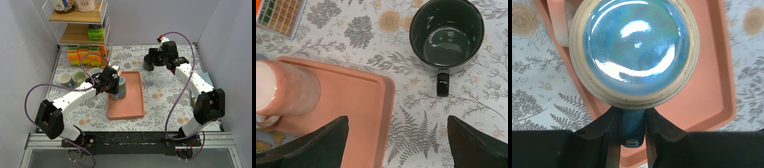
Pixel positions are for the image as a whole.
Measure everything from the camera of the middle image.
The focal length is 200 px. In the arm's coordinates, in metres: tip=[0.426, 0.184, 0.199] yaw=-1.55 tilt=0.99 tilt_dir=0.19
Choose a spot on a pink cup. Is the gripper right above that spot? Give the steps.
Pink cup: at (281, 93)
Going straight down, the gripper lands at: (426, 116)
Error right in the picture ≈ -0.190 m
Error up in the picture ≈ 0.034 m
Picture right, in the arm's axes = (cos(yaw), sin(yaw)) = (cos(-1.55), sin(-1.55)) = (0.021, -1.000)
Picture up, in the arm's axes = (-sin(yaw), cos(yaw)) = (1.000, 0.021)
Move = error right × picture right + error up × picture up = -0.190 × (0.021, -1.000) + 0.034 × (1.000, 0.021) = (0.030, 0.191) m
Target = tip + move = (0.426, 0.184) + (0.030, 0.191) = (0.456, 0.375) m
Length of the move = √(0.030² + 0.191²) = 0.193 m
Lined up (within 0.02 m)? 0.193 ≥ 0.02, so no
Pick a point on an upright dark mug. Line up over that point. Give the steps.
Upright dark mug: at (446, 31)
Going straight down, the gripper lands at: (426, 116)
Error right in the picture ≈ 0.038 m
Error up in the picture ≈ 0.134 m
Picture right, in the arm's axes = (cos(yaw), sin(yaw)) = (cos(-1.55), sin(-1.55)) = (0.021, -1.000)
Picture up, in the arm's axes = (-sin(yaw), cos(yaw)) = (1.000, 0.021)
Move = error right × picture right + error up × picture up = 0.038 × (0.021, -1.000) + 0.134 × (1.000, 0.021) = (0.135, -0.035) m
Target = tip + move = (0.426, 0.184) + (0.135, -0.035) = (0.561, 0.149) m
Length of the move = √(0.135² + (-0.035)²) = 0.139 m
Already lined up (within 0.02 m)? 0.139 ≥ 0.02, so no
